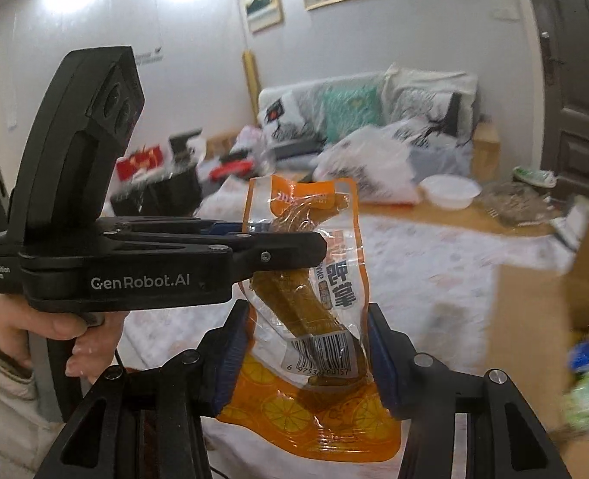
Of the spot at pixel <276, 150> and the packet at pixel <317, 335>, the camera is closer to the packet at pixel <317, 335>.
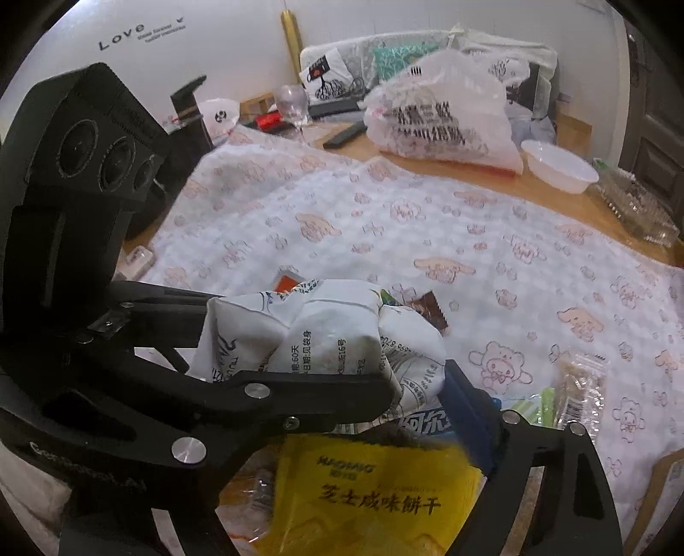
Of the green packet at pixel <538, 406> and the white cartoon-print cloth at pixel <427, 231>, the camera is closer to the green packet.
